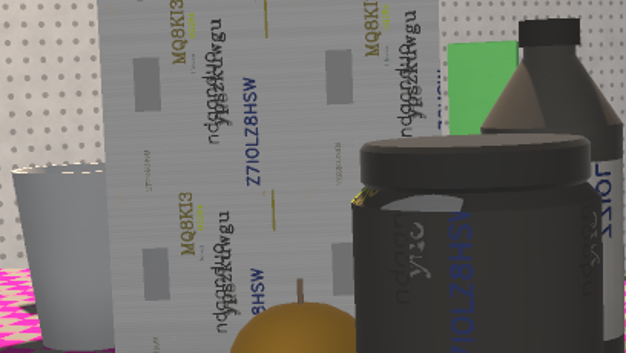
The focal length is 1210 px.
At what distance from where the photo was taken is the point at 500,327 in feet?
1.25

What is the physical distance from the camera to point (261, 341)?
1.535 feet

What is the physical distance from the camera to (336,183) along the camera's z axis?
0.56 metres

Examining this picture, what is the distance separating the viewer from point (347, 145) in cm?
56.3

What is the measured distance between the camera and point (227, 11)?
0.56 metres

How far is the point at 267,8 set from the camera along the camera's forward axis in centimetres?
55.9

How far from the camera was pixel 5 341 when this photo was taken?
70.6 cm

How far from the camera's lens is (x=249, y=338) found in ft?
1.55

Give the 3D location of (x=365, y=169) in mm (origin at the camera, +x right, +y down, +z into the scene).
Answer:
(18, -2, 409)

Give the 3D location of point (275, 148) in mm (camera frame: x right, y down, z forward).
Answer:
(-18, -13, 564)
